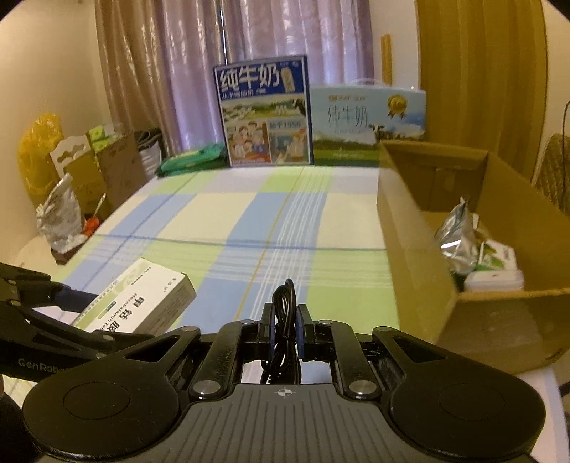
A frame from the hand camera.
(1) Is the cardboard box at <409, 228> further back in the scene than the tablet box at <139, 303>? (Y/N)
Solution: Y
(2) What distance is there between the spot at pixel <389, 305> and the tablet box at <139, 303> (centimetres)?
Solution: Somewhere around 26.1 centimetres.
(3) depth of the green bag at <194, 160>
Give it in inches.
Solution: Approximately 26.6 inches.
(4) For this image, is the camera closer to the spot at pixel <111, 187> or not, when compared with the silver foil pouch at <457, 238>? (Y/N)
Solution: N
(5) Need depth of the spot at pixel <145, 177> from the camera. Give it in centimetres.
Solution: I'd say 142.1 centimetres.
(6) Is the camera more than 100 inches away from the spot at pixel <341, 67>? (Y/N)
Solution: N
